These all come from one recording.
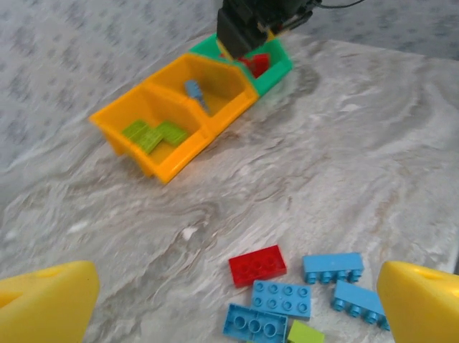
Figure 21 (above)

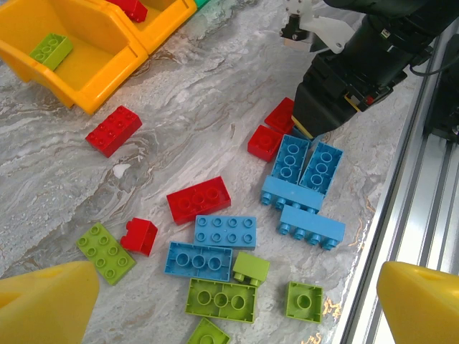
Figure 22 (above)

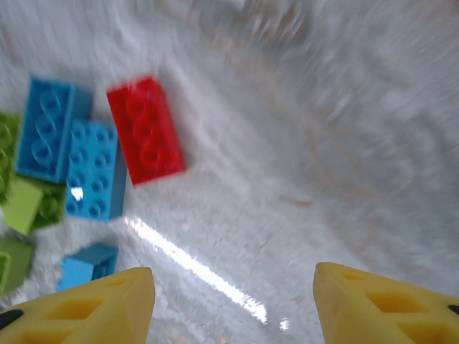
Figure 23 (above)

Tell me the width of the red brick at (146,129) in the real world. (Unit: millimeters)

36

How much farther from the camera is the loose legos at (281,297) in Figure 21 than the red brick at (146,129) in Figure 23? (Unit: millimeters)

127

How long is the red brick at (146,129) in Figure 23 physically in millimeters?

63

